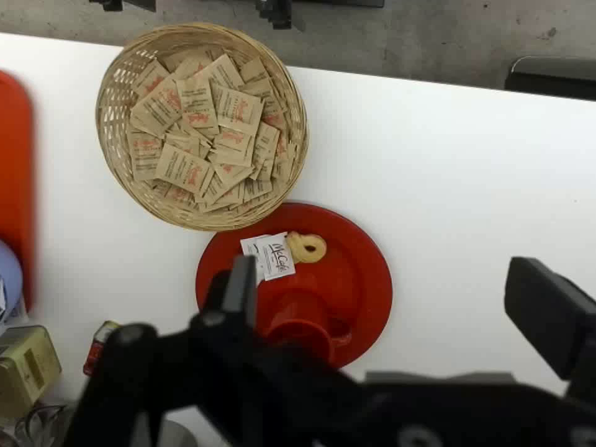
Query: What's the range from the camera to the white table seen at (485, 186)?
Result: 55.5cm
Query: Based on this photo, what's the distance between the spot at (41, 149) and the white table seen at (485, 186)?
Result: 55.5cm
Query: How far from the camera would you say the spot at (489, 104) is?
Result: 52.2cm
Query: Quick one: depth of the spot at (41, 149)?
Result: 57.5cm
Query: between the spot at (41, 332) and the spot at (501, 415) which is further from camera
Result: the spot at (41, 332)
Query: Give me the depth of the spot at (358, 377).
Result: 67.2cm
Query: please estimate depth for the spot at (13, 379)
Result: 59.9cm
